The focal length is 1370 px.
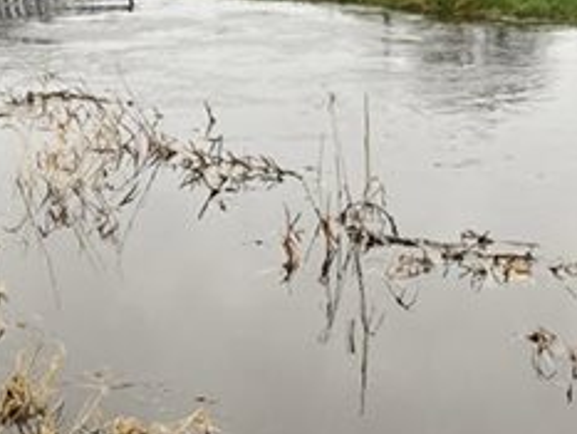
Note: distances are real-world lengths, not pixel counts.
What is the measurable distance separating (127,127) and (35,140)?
0.87m

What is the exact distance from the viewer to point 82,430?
652 cm

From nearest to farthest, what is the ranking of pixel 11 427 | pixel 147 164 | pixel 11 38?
pixel 11 427 < pixel 147 164 < pixel 11 38

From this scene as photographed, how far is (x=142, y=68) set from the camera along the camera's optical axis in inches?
618

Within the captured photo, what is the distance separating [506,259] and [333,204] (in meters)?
1.58

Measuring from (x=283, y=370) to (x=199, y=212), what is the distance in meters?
3.01

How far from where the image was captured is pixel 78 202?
33.9 ft

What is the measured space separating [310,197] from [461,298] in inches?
85.4

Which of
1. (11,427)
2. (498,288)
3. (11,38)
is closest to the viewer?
(11,427)

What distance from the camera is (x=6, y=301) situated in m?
8.24

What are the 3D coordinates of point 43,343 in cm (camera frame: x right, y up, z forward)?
(-137, -70, 762)

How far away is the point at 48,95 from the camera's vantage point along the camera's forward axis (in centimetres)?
1394

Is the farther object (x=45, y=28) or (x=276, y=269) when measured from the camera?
(x=45, y=28)

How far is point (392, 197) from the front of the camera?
34.5ft

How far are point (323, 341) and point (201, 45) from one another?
32.8ft

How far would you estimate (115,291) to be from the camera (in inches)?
335

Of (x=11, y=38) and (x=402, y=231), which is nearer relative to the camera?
(x=402, y=231)

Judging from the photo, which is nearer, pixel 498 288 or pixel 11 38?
pixel 498 288

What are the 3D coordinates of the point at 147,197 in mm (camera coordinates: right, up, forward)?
(-1095, 153, 10572)

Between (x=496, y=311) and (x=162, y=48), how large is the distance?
9597 mm

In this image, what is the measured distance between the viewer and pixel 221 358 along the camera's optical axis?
7507mm

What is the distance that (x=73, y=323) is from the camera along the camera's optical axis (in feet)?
26.1

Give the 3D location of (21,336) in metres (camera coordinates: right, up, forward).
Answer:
(-1.52, -0.67, 7.72)
